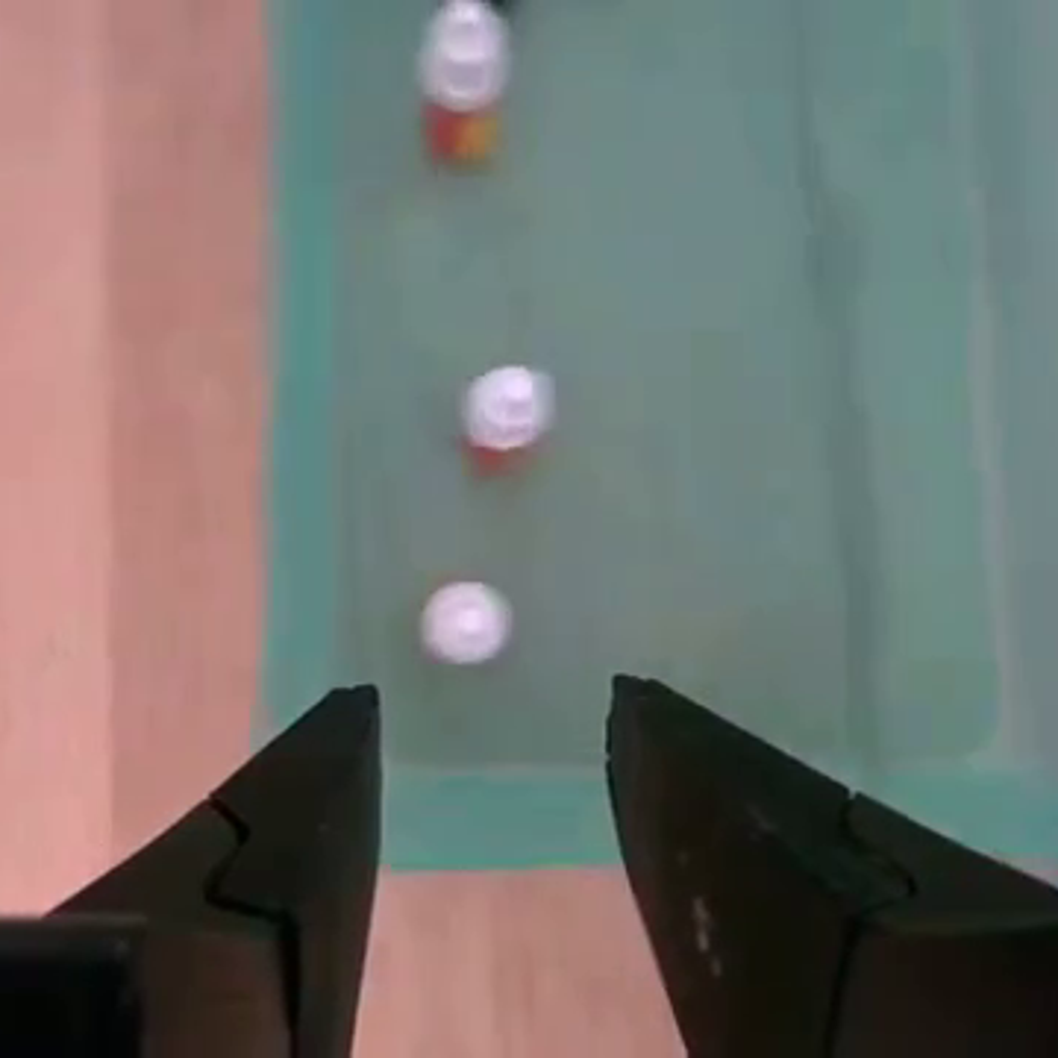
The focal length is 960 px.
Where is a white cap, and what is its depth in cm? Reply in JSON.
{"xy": [465, 612], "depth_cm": 23.5}
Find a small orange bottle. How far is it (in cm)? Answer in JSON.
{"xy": [465, 48], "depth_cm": 23.8}
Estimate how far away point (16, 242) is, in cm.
27.2
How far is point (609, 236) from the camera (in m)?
0.270
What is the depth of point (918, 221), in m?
0.268
